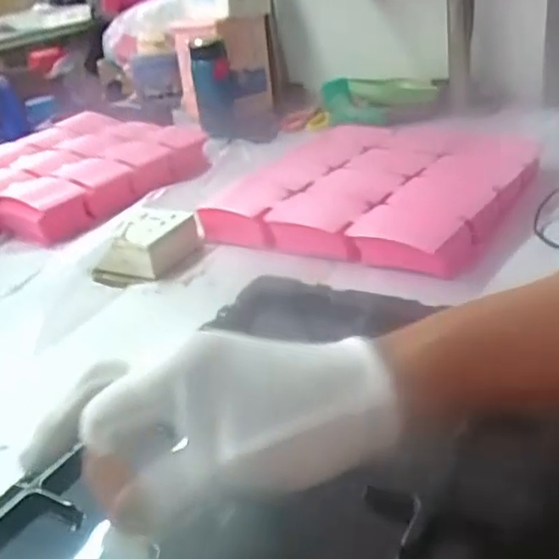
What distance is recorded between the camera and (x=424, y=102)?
1095 mm

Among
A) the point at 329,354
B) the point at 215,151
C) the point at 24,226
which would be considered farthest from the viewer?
the point at 215,151

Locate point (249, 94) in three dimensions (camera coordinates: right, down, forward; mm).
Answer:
(-54, -334, 1186)

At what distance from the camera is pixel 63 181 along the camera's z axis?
86.3cm

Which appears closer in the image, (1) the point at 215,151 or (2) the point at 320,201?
(2) the point at 320,201

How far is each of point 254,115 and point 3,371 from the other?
2.478ft

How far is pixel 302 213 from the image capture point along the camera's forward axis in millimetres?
704

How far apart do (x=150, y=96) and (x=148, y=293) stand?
2.731ft

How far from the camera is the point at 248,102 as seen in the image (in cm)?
119.0

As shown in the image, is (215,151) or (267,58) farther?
(267,58)

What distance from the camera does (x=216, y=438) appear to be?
249 mm

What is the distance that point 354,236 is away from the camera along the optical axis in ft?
2.106

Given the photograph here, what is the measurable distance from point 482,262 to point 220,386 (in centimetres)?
47.2

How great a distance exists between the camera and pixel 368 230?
62.8cm

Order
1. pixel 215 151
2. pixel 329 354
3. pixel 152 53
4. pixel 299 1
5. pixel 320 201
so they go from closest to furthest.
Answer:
1. pixel 329 354
2. pixel 320 201
3. pixel 215 151
4. pixel 299 1
5. pixel 152 53

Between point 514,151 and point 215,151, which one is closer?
point 514,151

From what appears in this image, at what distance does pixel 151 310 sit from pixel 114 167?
13.26 inches

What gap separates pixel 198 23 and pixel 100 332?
0.740 meters

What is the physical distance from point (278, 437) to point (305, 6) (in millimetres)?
1093

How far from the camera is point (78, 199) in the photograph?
845 millimetres

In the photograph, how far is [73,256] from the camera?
76.6 cm

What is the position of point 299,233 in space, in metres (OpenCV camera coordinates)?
(0.021, -0.046, 0.667)

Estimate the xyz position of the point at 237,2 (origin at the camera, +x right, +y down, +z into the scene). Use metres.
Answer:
(-0.071, -0.473, 1.116)
